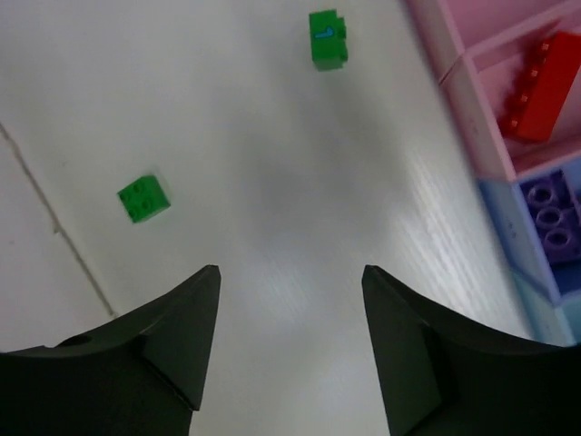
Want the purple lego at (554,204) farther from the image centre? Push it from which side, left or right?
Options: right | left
left
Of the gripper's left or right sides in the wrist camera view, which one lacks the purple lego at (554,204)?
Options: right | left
left
